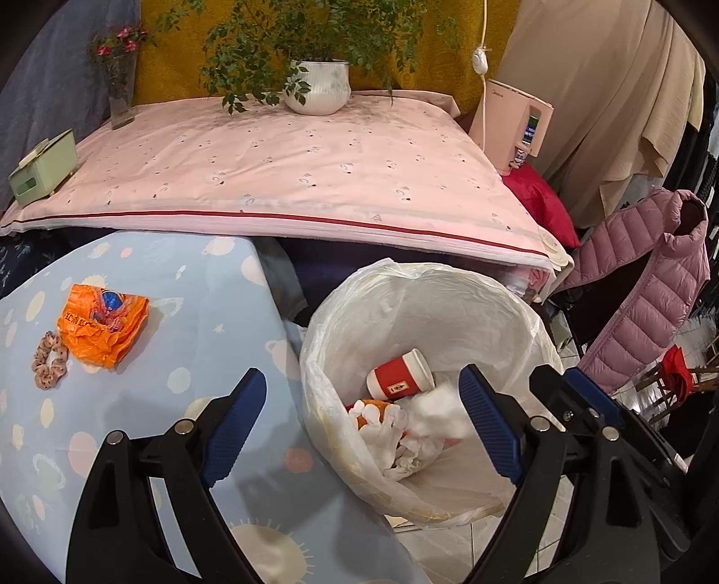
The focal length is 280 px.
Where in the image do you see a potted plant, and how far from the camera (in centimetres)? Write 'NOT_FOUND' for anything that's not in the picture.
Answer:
(319,86), 47.1 cm
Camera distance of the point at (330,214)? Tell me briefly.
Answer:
About 29.4 cm.
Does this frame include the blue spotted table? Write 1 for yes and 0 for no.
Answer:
1
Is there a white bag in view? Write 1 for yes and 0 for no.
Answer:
1
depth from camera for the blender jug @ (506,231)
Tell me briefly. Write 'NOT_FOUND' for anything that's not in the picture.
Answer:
NOT_FOUND
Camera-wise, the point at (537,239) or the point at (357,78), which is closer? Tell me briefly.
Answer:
The point at (537,239) is the nearer one.
